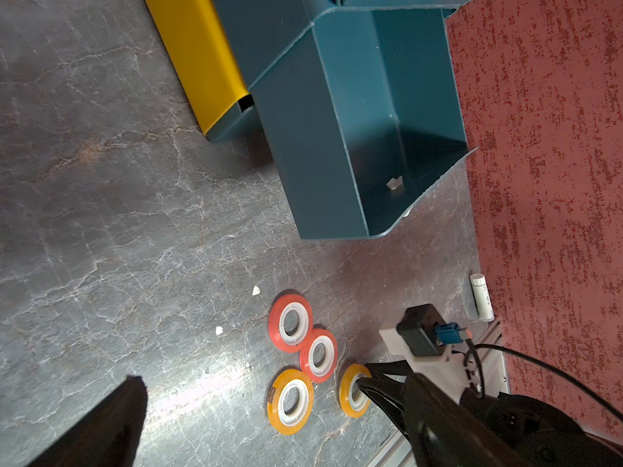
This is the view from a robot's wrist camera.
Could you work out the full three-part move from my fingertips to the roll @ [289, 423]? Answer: right 15 mm, down 184 mm and forward 95 mm
